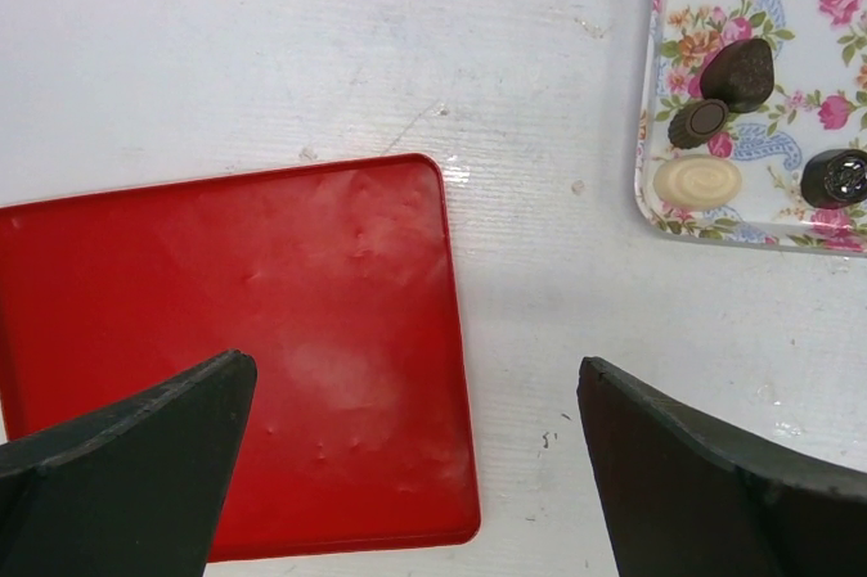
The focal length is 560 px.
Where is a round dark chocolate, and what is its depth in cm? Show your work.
Position in the image: (841, 168)
Edges: (839, 149), (839, 207)
Size in pixels = 207 - 149 = 58 px
Real size ≈ 2.6 cm
Depth = focal length · real size / size in pixels = 560 · 2.6 / 58 = 25.1 cm
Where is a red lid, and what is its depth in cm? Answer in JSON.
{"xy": [284, 265], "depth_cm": 29.0}
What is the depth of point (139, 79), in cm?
28.5
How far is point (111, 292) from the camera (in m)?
0.296
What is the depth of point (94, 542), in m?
0.081
